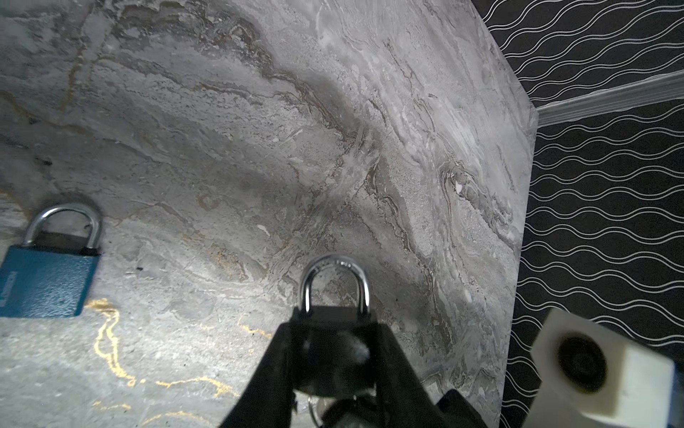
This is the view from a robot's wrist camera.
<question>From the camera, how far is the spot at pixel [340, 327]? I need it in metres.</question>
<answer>Around 0.082 m.</answer>
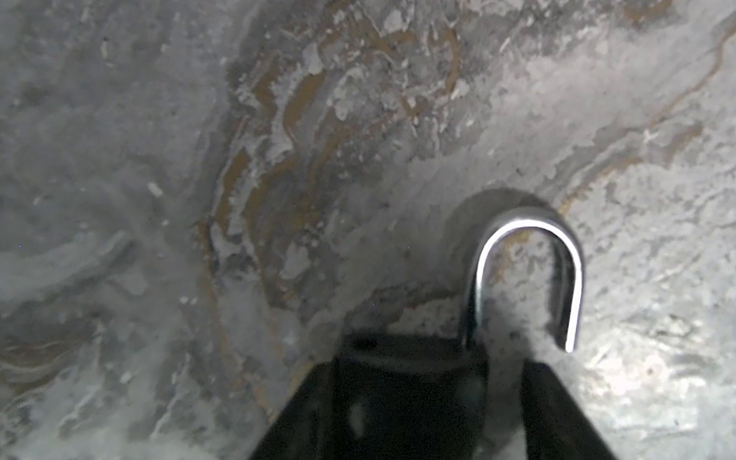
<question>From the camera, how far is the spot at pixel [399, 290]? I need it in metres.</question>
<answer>Around 0.101 m.</answer>
